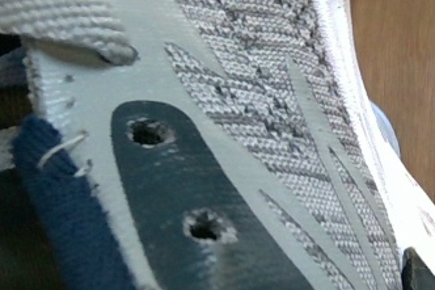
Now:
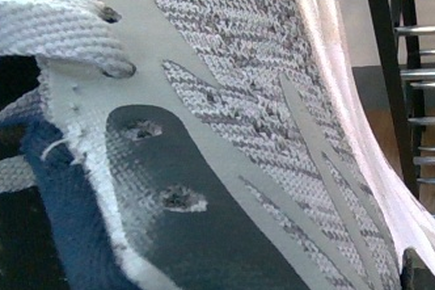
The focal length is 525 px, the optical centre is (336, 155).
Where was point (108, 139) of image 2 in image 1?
moved
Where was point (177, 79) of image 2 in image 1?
moved
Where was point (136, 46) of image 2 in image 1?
moved
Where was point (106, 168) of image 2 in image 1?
moved
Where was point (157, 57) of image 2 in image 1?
moved
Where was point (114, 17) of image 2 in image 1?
moved
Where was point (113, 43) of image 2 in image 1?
moved
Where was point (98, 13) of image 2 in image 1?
moved
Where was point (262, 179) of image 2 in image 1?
moved
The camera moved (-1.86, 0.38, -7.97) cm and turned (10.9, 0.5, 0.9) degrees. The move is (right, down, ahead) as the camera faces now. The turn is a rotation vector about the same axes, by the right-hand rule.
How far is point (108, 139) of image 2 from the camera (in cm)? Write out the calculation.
Same point in image 1: it moved, so can't triangulate
Depth ≈ 6.0 cm
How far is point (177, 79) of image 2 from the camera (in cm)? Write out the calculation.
Same point in image 1: it moved, so can't triangulate
Depth ≈ 7.0 cm
